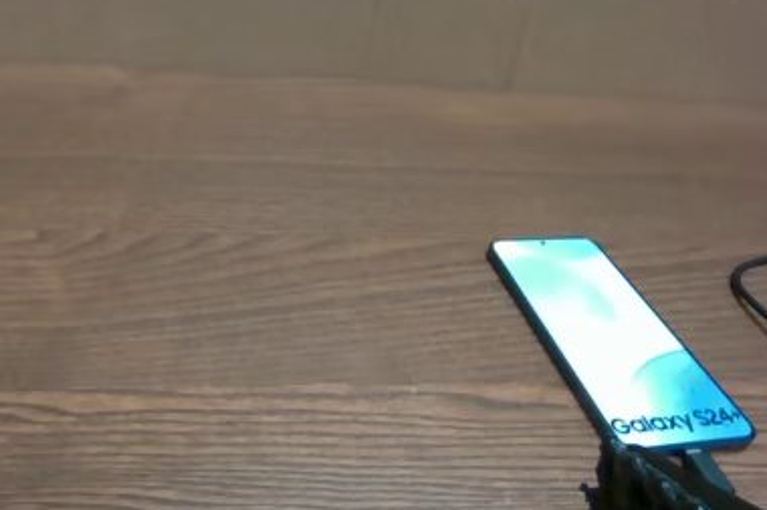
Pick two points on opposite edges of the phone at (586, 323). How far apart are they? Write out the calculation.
Actual span ≈ 15.3 cm
Opposite edges: (516, 241), (692, 446)
Span in pixels = sqrt((692 - 516)^2 + (446 - 241)^2) = 270 px
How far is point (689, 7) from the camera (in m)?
0.621
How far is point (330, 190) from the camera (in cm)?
45.8
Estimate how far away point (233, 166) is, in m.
0.473
